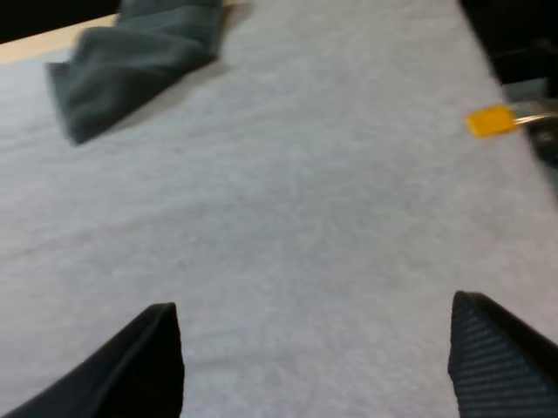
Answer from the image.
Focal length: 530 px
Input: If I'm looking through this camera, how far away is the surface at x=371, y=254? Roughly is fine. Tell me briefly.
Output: The depth is 321 mm.
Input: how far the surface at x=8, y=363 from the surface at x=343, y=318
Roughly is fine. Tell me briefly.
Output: 218 mm or so.
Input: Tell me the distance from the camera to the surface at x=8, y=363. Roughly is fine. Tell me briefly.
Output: That's 345 mm.
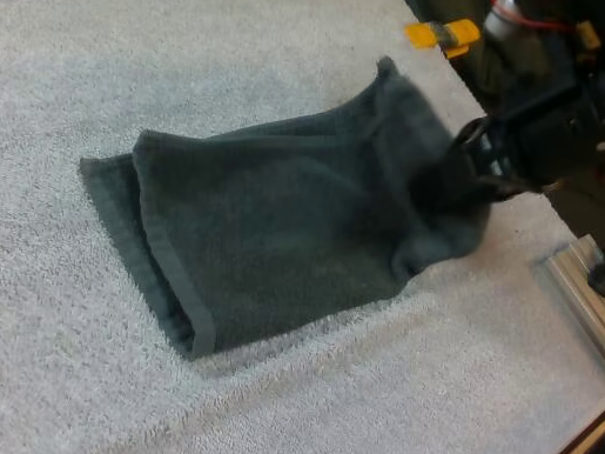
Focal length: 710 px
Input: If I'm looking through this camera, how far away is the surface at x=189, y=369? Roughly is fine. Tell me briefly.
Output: The depth is 359 mm.
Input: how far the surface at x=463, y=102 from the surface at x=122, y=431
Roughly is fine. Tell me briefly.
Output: 438 mm or so.
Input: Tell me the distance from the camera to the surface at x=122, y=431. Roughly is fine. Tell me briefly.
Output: That's 325 mm.
